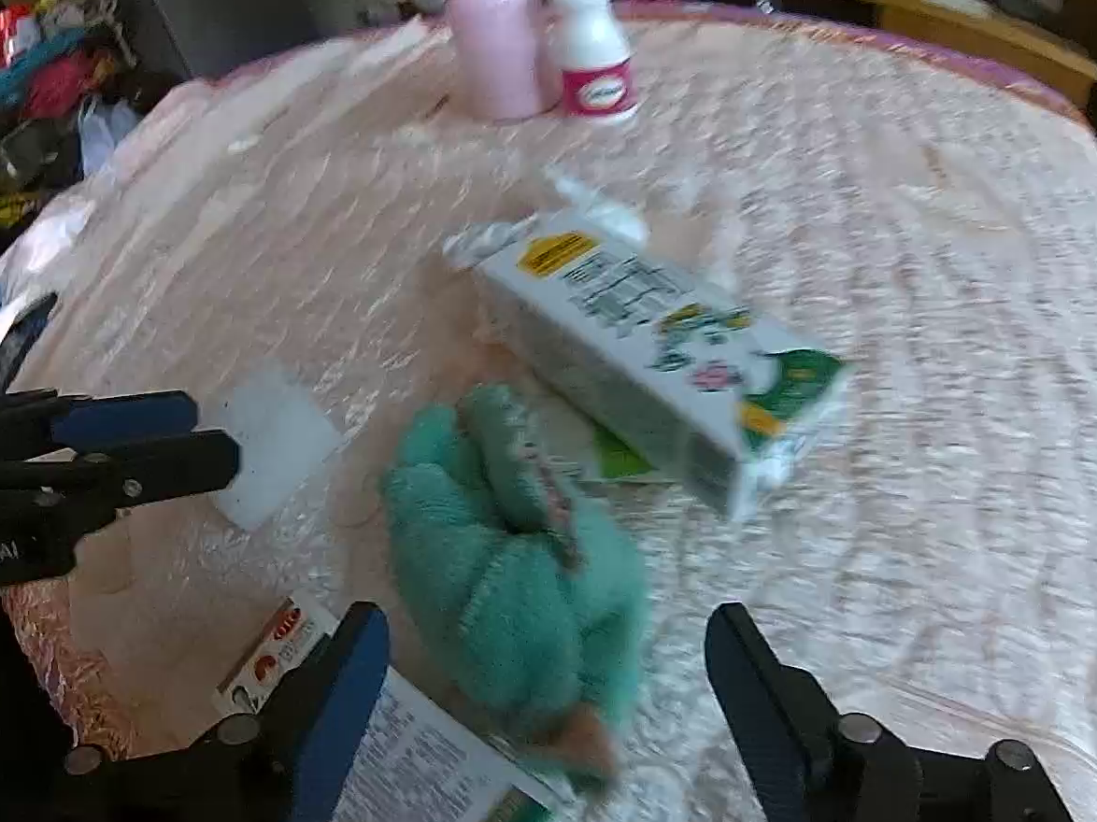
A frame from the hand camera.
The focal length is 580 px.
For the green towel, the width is 0.06 m.
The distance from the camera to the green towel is 0.13 m.
